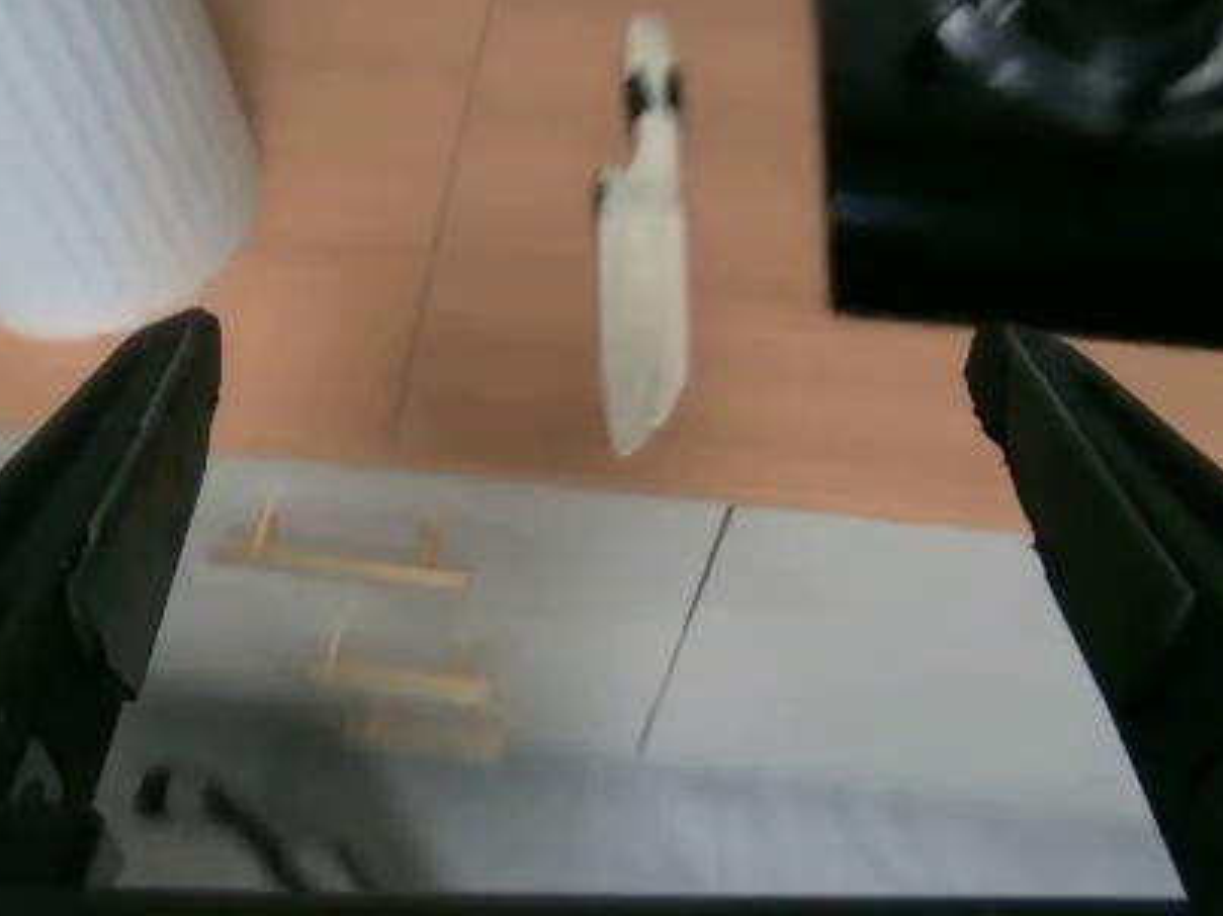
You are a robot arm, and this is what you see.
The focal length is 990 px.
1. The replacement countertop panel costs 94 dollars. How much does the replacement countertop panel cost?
94 dollars
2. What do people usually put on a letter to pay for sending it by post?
A postage stamp
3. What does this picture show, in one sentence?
A gripper's view looks down on a wooden countertop with a pale knife lying between a white ribbed container and a black appliance.
4. What does the knife seen at (x=644, y=280) measure across?
4.3 cm
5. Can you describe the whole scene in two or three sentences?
A pale knife with dark marks near its handle lies on a wood-toned counter, with a white ribbed container on the left and a glossy black object on the right. Below the counter's edge are light grey fronts with gold bar handles. Dark gripper fingers frame the view on both sides.
